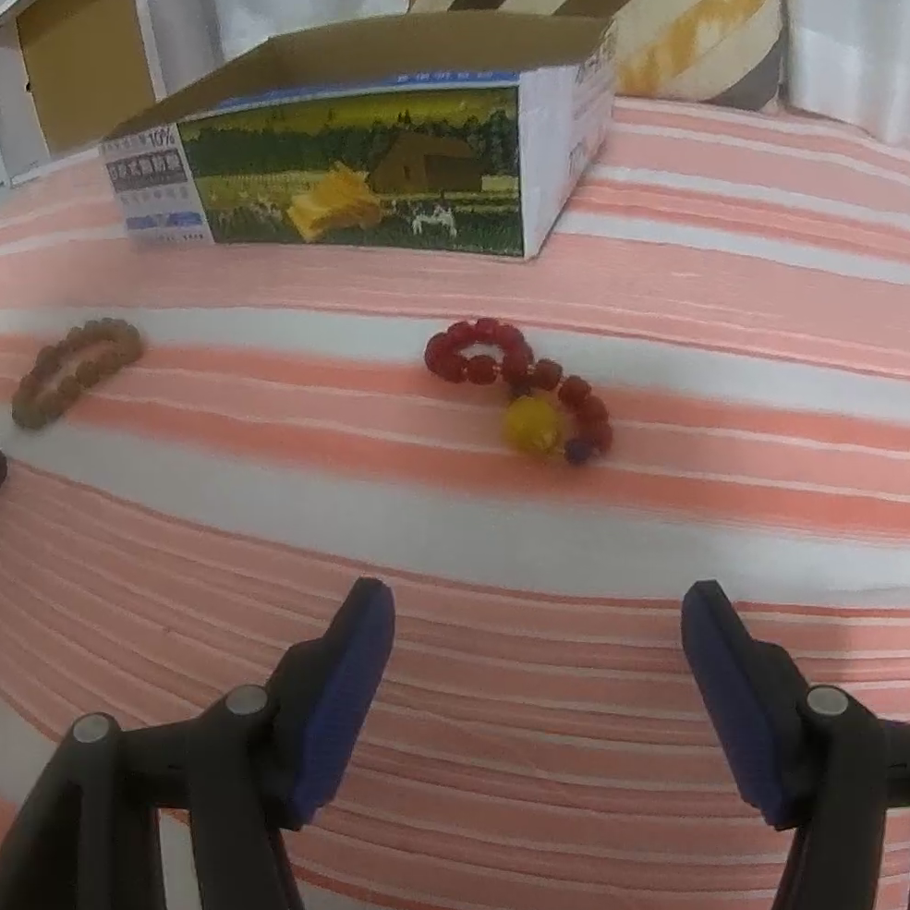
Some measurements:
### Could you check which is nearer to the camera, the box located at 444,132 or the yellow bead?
the yellow bead

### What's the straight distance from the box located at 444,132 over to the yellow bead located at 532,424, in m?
roughly 0.129 m

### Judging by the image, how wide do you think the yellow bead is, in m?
roughly 0.017 m

